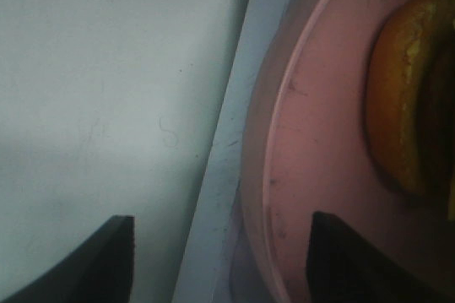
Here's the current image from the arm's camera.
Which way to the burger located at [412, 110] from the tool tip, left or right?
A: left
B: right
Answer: B: right
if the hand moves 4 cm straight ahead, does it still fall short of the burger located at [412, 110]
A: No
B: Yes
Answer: B: Yes
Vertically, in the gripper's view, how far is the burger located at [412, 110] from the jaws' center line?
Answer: 1.1 cm up
